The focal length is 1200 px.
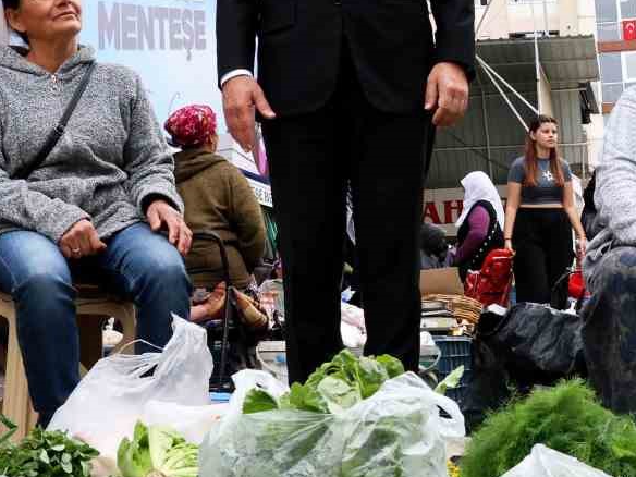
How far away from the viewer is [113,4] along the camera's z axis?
11.9 meters

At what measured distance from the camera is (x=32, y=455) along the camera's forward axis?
293cm

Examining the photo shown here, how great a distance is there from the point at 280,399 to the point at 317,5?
1352 millimetres

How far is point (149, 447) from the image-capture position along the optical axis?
3.16 m

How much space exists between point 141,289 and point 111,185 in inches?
17.8

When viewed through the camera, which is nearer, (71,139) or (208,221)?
(71,139)

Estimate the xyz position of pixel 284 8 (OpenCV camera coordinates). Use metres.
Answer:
(-0.09, -0.65, 3.39)

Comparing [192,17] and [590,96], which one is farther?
[590,96]

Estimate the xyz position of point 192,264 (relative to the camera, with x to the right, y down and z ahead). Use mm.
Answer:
(-564, 110, 5532)

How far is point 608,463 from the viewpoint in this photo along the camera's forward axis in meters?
2.66

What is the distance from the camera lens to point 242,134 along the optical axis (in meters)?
3.30

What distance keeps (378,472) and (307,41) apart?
57.6 inches

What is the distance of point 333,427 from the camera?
2.25 m

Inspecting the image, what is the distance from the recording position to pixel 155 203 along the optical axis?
4.20 meters

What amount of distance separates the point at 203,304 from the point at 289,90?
2.18 m

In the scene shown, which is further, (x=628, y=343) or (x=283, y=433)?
(x=628, y=343)

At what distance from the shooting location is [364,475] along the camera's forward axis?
224 cm

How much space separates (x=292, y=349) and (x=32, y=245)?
3.36ft

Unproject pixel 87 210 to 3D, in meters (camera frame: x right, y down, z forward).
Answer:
(-0.77, -0.10, 4.14)

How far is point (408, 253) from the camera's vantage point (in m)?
3.32

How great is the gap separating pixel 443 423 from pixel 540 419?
1.24 feet

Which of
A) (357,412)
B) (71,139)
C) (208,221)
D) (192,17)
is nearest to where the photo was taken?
(357,412)

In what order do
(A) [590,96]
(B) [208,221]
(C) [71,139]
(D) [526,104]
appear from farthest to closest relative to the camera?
(A) [590,96] > (D) [526,104] > (B) [208,221] > (C) [71,139]
